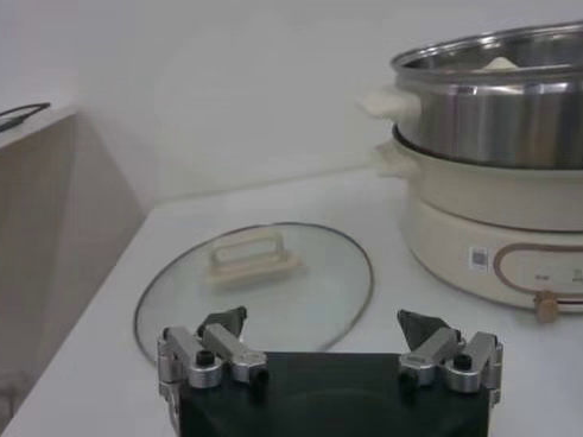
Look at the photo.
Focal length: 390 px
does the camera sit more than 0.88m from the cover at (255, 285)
No
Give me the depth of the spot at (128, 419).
33.8cm
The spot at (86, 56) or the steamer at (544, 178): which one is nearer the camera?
The steamer at (544, 178)
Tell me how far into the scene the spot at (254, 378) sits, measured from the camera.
14.6cm
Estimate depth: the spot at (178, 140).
70.7cm
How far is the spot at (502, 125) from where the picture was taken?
28.4cm
